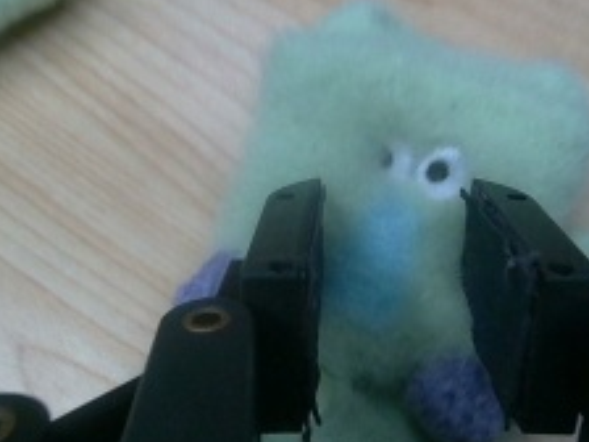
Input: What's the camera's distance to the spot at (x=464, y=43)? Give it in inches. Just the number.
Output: 5.7
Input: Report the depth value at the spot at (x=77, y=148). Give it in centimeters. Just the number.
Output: 14.3
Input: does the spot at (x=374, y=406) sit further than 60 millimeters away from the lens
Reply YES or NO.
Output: YES.
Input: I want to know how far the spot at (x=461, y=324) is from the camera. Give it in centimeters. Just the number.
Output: 8.9
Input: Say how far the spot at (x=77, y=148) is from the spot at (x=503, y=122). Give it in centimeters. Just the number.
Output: 10.1
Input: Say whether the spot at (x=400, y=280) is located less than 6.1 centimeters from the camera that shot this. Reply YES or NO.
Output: NO.
